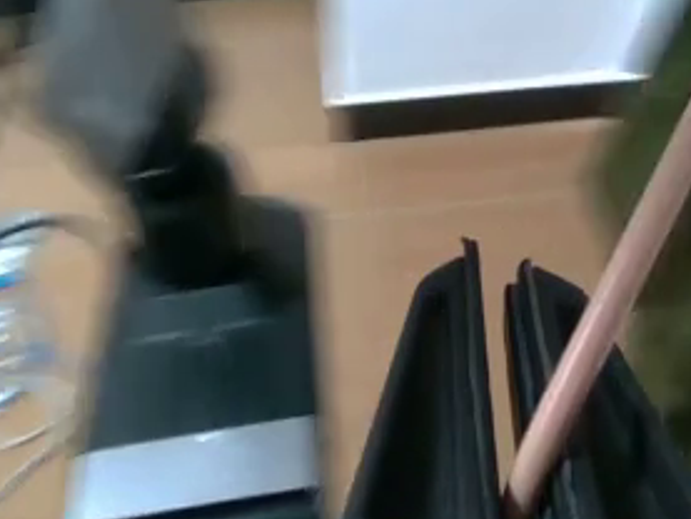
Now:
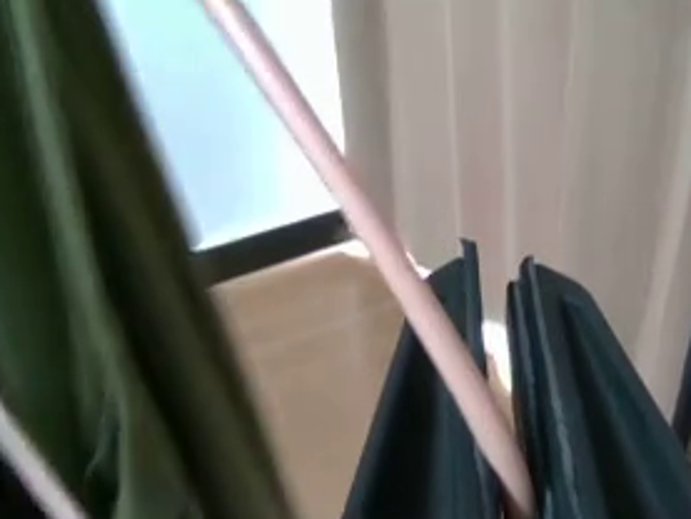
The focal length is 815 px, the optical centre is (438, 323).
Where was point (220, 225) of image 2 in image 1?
[560, 68]
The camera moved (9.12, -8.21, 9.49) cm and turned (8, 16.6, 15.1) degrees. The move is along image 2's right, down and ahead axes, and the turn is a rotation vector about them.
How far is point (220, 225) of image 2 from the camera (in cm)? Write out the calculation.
In image 1: (560, 68)
Lens distortion: small
Without the rotation = (560, 68) rotated by (-8, -16.6, -15.1) degrees = (270, 195)
Disparity in x = 270 − 220 = 50 px
Pixels from centre = 270 − 438 = -168 px
Depth = (focal length × move right − pixels from centre × move ahead) / disparity = (815 × 9.12 − (-168) × 9.49) / 50 = (7432.8 − (-1594.32)) / 50 = 9027.12 / 50 = 180.5 cm
